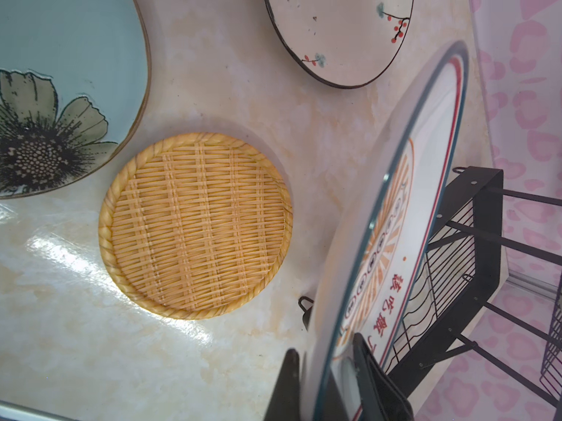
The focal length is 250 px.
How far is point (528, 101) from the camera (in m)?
0.45
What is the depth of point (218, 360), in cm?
31.4
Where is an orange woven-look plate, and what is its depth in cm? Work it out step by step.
Pixel: (194, 225)
Opposite edges: (195, 132), (195, 319)
Size in pixels = 319 - 132 = 187 px
Actual size: about 17.4 cm
Depth = focal length * actual size / size in pixels = 250 * 17.4 / 187 = 23.3 cm
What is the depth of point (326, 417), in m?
0.06
